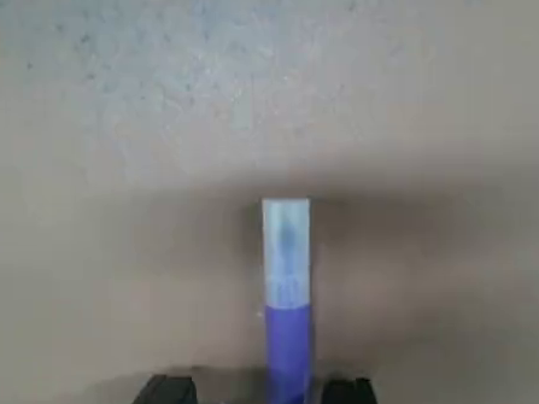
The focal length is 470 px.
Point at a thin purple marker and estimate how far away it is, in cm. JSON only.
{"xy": [286, 216], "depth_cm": 15.2}
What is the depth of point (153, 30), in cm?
14.9
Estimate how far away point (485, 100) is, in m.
0.149
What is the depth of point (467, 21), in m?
0.144
